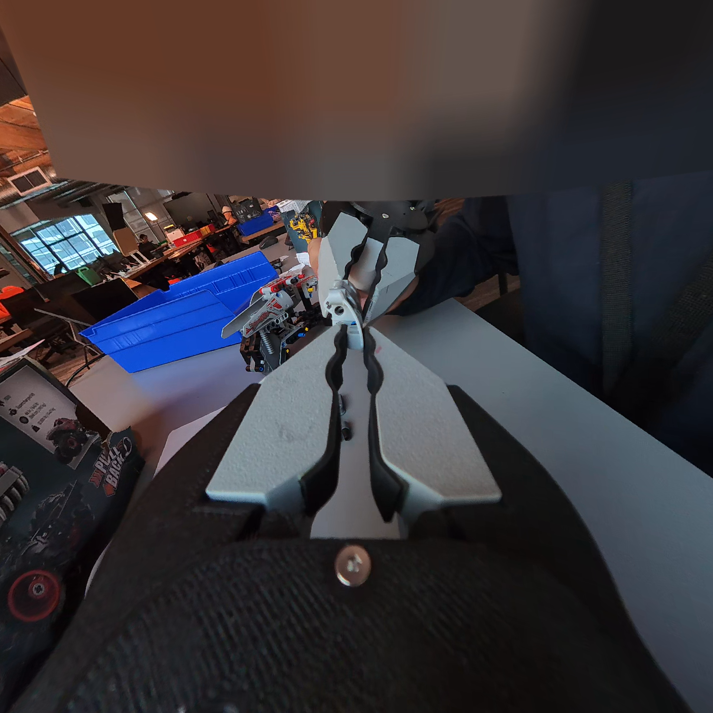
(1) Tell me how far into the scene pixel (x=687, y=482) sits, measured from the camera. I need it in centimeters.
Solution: approx. 14.6 cm
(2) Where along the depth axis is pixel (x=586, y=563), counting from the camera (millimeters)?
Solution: approx. 54 mm
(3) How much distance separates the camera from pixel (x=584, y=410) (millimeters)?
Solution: approx. 196 mm
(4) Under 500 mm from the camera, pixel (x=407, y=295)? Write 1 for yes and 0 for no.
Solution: 1
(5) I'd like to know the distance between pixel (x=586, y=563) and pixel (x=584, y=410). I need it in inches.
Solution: approx. 7.0 in
